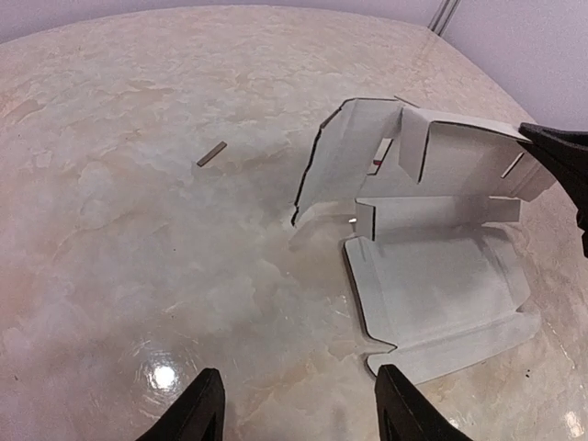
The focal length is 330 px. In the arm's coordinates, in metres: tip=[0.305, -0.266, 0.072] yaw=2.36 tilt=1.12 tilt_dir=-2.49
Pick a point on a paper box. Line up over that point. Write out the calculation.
Paper box: at (434, 179)
Going straight down, the gripper lands at: (265, 400)
Error right in the picture ~ 0.094 m
Error up in the picture ~ 0.120 m
Picture right, in the arm's axes = (cos(yaw), sin(yaw)) = (cos(2.36), sin(2.36)) = (-0.710, 0.704)
Picture up, in the arm's axes = (-sin(yaw), cos(yaw)) = (-0.704, -0.710)
Move = error right * picture right + error up * picture up = 0.094 * (-0.710, 0.704) + 0.120 * (-0.704, -0.710) = (-0.151, -0.019) m
Goal = tip + move = (0.305, -0.266) + (-0.151, -0.019) = (0.154, -0.285) m
Distance to move = sqrt((-0.151)**2 + (-0.019)**2) = 0.152 m
Lined up before moving (within 0.02 m)? 0.152 >= 0.02, so no
